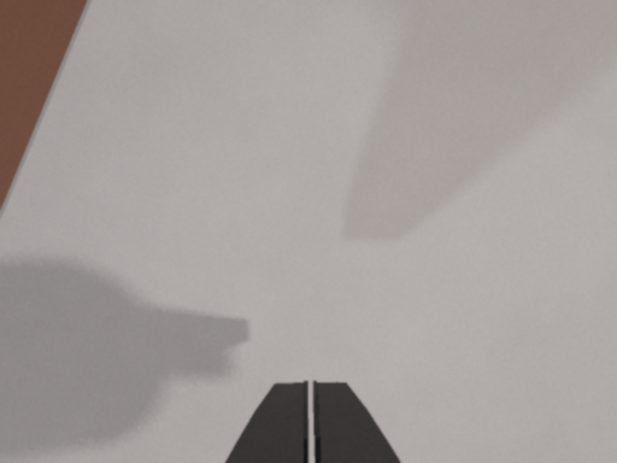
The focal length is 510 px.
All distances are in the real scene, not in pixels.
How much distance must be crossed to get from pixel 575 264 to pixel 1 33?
106.5 centimetres

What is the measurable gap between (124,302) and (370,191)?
82mm

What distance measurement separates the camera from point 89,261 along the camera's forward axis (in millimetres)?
152

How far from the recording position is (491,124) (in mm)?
140

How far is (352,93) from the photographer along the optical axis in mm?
139

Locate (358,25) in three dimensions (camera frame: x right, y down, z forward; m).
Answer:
(0.013, -0.055, 0.135)

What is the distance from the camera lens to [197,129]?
14.2cm

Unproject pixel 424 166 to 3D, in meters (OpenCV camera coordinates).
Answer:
(0.033, -0.018, 0.143)

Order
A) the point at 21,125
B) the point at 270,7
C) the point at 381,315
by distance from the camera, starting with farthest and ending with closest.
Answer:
the point at 21,125 → the point at 381,315 → the point at 270,7

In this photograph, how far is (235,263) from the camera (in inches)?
5.96

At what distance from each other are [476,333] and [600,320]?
0.122 feet

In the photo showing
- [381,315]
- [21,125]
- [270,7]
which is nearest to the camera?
[270,7]

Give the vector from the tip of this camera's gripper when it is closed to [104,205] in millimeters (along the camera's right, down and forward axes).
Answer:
(-60, -45, 30)

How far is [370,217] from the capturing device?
14.7cm

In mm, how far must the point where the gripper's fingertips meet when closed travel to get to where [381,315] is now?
44

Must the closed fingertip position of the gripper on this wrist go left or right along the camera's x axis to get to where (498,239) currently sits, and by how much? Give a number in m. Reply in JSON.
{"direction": "right", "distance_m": 0.055}

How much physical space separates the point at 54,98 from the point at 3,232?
0.043 m

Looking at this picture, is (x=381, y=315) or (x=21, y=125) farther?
(x=21, y=125)

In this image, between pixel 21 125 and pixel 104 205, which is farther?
pixel 21 125

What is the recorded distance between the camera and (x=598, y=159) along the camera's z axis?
0.142 metres

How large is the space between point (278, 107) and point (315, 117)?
0.010 metres

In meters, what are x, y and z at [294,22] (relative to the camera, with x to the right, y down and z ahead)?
(-0.004, -0.056, 0.135)

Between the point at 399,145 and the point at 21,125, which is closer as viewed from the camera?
the point at 399,145

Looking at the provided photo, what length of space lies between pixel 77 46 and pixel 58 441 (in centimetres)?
12.5

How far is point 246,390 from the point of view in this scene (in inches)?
6.35

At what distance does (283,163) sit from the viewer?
5.66 inches
